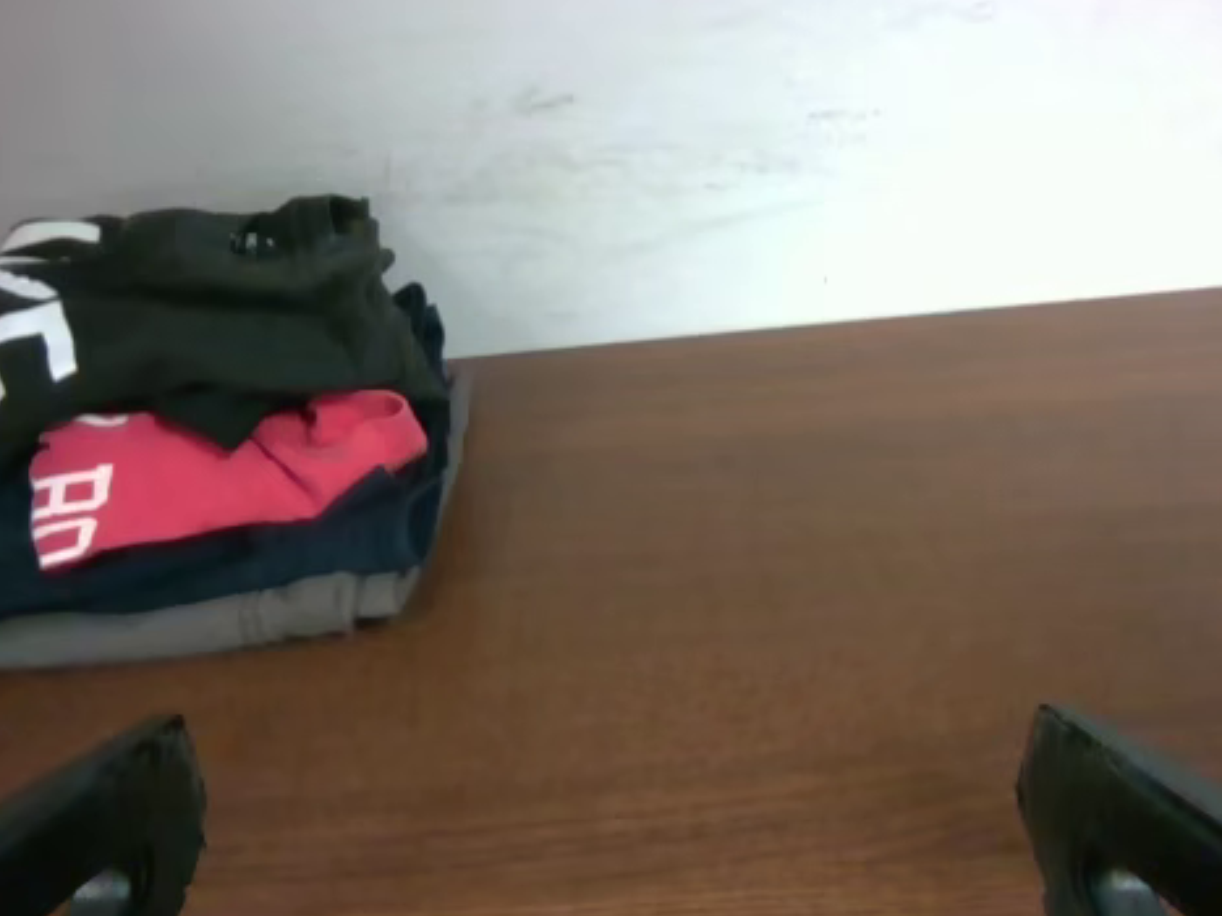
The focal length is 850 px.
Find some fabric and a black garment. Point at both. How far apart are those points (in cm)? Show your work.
Fabric: pixel (139, 482), depth ~ 35.8 cm
Black garment: pixel (215, 317), depth ~ 38.0 cm
Difference across the image ~ 7.7 cm
Depth difference = 38.0 - 35.8 = 2.2 cm
Straight-line distance = sqrt(difference across the image**2 + depth difference**2) = sqrt(7.7**2 + 2.2**2) = 8.0 cm
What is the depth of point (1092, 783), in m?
0.082
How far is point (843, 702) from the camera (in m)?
0.315
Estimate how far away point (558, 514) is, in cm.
43.8
